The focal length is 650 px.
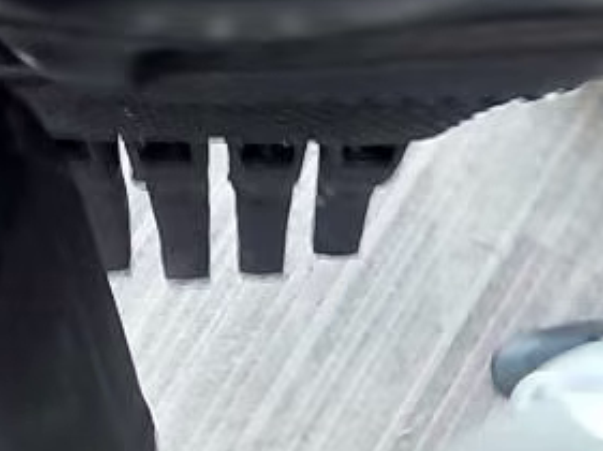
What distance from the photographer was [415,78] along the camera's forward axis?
70 mm

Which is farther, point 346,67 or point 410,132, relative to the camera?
point 410,132

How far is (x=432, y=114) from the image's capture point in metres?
0.102

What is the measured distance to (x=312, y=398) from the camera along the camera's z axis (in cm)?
67.2

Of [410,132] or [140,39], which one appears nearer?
[140,39]

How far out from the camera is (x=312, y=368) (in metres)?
0.673

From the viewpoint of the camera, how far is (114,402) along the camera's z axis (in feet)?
0.226

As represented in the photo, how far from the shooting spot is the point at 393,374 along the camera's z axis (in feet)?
2.159

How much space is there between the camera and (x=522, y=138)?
2.112 ft

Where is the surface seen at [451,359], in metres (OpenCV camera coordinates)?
(0.144, 0.128, 0.649)

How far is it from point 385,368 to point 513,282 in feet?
0.491

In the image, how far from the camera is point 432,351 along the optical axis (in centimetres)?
65.2

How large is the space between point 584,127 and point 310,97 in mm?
624

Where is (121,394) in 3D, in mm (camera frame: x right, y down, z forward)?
(-20, 18, 71)

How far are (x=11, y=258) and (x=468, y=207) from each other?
0.624 m

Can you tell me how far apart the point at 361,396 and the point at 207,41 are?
0.638 meters

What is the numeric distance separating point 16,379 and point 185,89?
34 mm

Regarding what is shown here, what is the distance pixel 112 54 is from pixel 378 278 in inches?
24.25

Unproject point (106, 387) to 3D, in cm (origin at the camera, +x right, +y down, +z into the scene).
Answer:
(-2.0, 1.7, 6.7)

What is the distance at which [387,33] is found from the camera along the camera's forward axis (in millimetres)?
57

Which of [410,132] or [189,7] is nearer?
[189,7]
